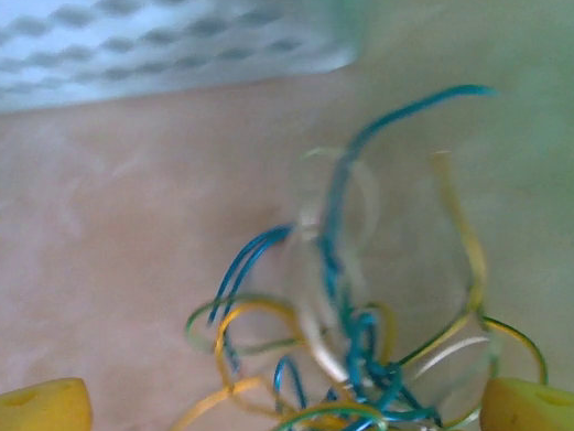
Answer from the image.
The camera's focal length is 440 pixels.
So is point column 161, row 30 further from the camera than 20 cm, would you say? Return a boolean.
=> false
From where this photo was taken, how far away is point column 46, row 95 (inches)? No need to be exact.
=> It's about 7 in away.
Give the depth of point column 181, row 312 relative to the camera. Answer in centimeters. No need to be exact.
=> Close to 15 cm.
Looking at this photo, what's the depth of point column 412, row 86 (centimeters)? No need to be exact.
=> Maybe 13 cm.
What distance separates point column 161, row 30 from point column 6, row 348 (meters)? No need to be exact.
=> Around 0.15 m.
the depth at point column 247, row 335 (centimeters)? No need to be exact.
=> 14 cm or so.
